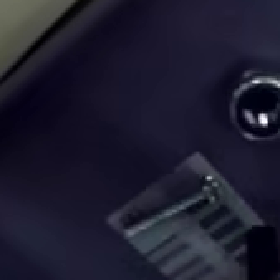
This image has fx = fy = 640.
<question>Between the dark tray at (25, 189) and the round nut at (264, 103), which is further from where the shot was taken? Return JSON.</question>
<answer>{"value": "dark tray"}</answer>
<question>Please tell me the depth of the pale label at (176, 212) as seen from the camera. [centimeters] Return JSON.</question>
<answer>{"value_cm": 18.5}</answer>
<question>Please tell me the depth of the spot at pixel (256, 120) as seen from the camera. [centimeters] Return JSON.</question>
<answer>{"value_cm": 16.2}</answer>
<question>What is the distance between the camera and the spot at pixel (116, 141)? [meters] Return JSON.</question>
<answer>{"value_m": 0.176}</answer>
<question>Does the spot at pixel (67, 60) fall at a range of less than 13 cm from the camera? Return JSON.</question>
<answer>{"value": false}</answer>
